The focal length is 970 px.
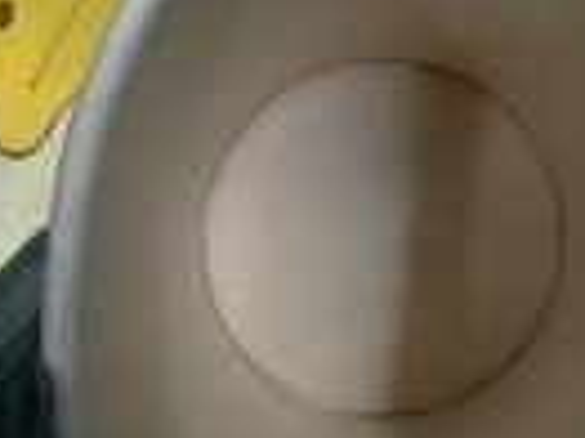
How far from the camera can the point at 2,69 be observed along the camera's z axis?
26.9 centimetres

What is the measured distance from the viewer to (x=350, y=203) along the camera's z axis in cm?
13.9

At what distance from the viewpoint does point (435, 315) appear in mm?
141

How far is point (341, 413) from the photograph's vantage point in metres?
0.145
